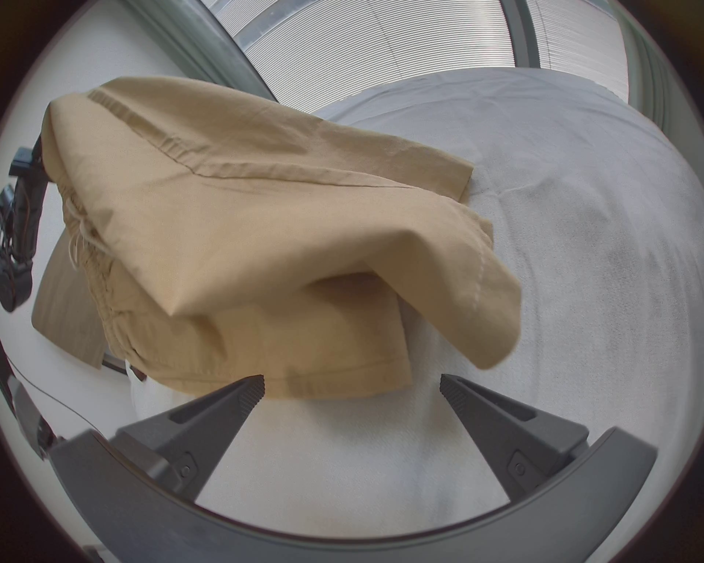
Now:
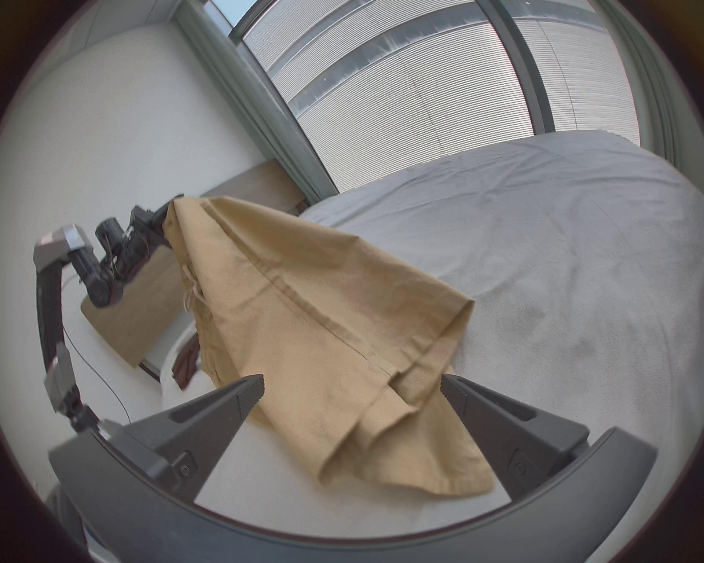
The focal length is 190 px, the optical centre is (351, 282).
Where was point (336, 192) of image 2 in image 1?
hidden
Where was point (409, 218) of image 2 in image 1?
[390, 122]
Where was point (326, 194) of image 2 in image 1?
hidden
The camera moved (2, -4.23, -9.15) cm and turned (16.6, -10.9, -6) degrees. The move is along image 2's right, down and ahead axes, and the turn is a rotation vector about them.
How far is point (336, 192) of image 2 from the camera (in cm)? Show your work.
In image 1: hidden, so can't triangulate
Depth by eye ≈ 130.0 cm
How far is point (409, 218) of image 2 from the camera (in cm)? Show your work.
In image 1: (390, 122)
Lens distortion: too large to triangulate
Depth by eye ≈ 41.7 cm
